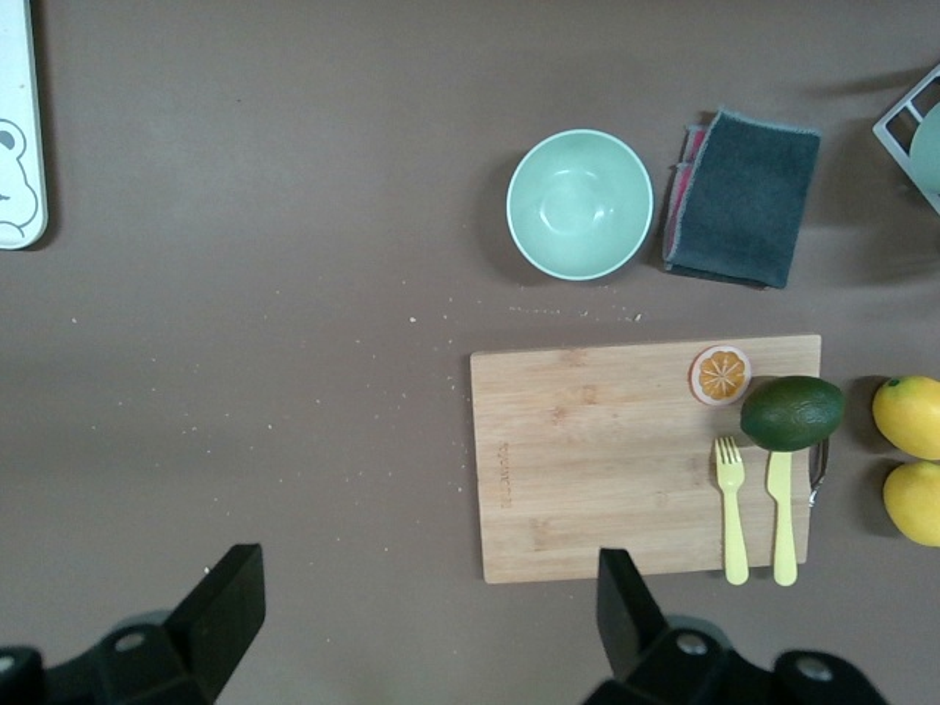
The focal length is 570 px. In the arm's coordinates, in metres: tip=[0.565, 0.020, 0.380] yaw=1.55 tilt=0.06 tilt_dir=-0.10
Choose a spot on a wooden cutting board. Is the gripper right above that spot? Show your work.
Wooden cutting board: pixel (595, 436)
Where the gripper would land: (459, 348)
Gap right in the image ≈ 0.128 m
Gap up in the image ≈ -0.084 m
Image right, in the arm's axes = (cos(yaw), sin(yaw)) = (cos(1.55), sin(1.55)) = (0.021, 1.000)
Image up, in the arm's axes = (-sin(yaw), cos(yaw)) = (-1.000, 0.021)
Move = gap right * image right + gap up * image up = 0.128 * (0.021, 1.000) + (-0.084) * (-1.000, 0.021) = (0.087, 0.126) m
Target = tip + move = (0.565, 0.020) + (0.087, 0.126) = (0.652, 0.146) m
Length of the move = sqrt(0.087^2 + 0.126^2) = 0.153 m
Lined up (within 0.02 m)? 0.153 >= 0.02, so no
